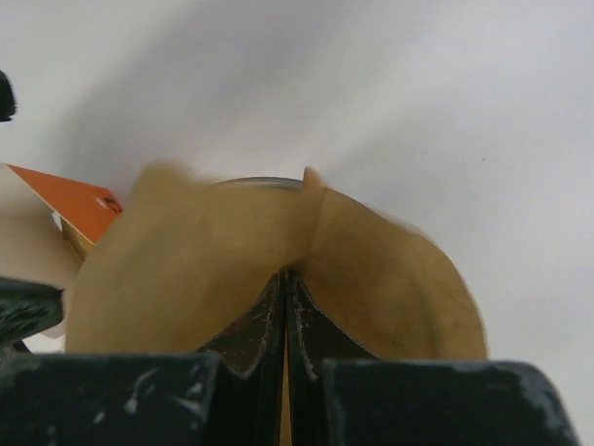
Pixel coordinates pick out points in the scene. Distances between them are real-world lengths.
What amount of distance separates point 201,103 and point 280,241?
237mm

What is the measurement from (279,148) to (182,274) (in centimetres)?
21.4

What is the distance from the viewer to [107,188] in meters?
0.33

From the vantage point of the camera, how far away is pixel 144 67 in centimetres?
31.9

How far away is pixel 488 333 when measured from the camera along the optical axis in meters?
0.31

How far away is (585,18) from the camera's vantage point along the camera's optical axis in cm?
28.9

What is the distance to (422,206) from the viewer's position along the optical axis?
1.008 feet

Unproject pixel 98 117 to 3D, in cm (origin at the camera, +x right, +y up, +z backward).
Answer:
(-17.1, 9.1, -32.5)

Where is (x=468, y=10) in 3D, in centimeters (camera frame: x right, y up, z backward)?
(13.3, 16.5, -29.5)

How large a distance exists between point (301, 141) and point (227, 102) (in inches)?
2.73

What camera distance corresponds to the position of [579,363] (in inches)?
11.98

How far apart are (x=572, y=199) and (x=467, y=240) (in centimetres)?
8.6

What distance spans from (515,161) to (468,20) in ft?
0.38

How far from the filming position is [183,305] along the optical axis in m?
0.12

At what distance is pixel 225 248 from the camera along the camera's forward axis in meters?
0.12

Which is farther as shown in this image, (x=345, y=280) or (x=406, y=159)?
(x=406, y=159)

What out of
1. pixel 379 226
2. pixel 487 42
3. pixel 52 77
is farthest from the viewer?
pixel 52 77

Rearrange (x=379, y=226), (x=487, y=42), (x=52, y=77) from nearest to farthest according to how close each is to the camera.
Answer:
1. (x=379, y=226)
2. (x=487, y=42)
3. (x=52, y=77)

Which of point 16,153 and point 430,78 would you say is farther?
point 16,153

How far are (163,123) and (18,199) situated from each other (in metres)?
0.12

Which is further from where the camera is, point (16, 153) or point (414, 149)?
point (16, 153)

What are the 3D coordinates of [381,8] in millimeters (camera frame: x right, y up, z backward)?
(67, 170, -300)

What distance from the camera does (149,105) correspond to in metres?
0.32
